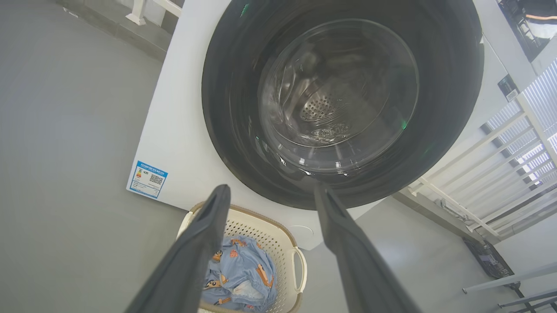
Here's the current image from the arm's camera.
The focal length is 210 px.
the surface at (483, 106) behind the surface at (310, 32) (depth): 8.3 cm
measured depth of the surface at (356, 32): 33.4 cm
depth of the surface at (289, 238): 55.1 cm
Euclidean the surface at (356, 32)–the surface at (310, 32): 7.5 cm
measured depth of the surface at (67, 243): 38.8 cm
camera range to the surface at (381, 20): 31.0 cm
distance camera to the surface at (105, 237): 43.3 cm
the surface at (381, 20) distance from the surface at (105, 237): 64.5 cm
